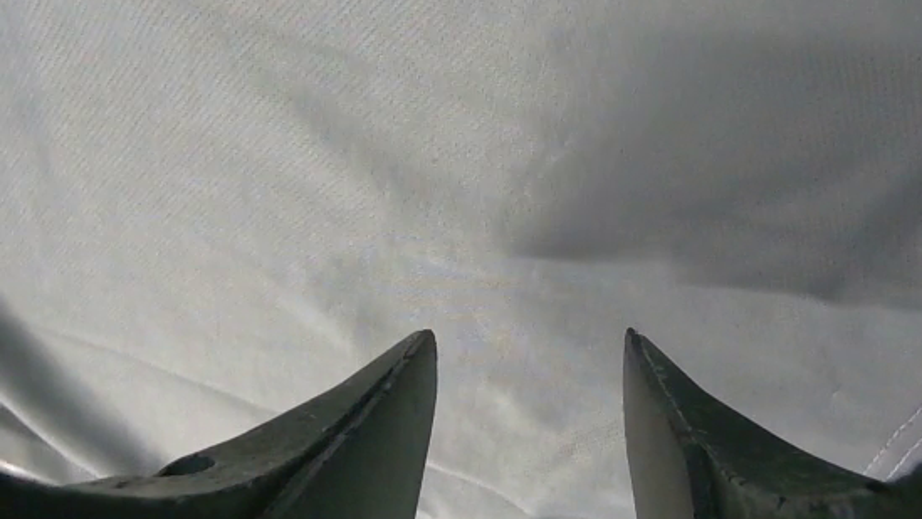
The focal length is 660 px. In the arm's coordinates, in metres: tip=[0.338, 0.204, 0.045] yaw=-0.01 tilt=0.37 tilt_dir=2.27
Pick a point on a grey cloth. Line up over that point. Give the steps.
Grey cloth: at (741, 113)
Spot straight below the gripper: (560, 275)
Offset right in the picture ≈ 0.040 m
Offset up in the picture ≈ 0.047 m
Picture right, in the arm's axes = (cos(yaw), sin(yaw)) = (cos(-0.01), sin(-0.01)) = (1.000, -0.010)
Picture up, in the arm's axes = (-sin(yaw), cos(yaw)) = (0.010, 1.000)
Move = offset right * picture right + offset up * picture up = 0.040 * (1.000, -0.010) + 0.047 * (0.010, 1.000) = (0.040, 0.047) m
New position = tip + move = (0.338, 0.204) + (0.040, 0.047) = (0.378, 0.251) m
Length of the move = sqrt(0.040^2 + 0.047^2) = 0.062 m
Lined up to begin with (within 0.02 m)? 0.062 >= 0.02, so no
